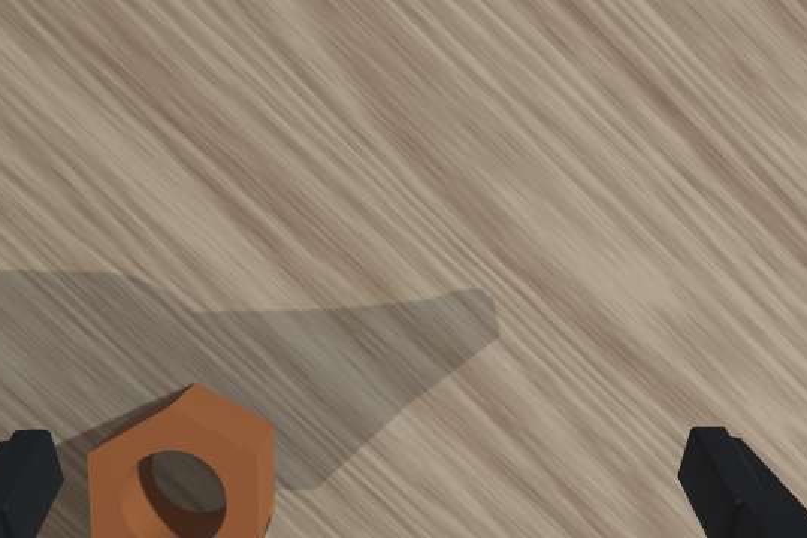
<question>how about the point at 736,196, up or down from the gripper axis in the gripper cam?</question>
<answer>up</answer>
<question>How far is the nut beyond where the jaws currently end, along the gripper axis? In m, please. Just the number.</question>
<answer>0.032</answer>
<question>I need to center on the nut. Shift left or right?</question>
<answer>left</answer>
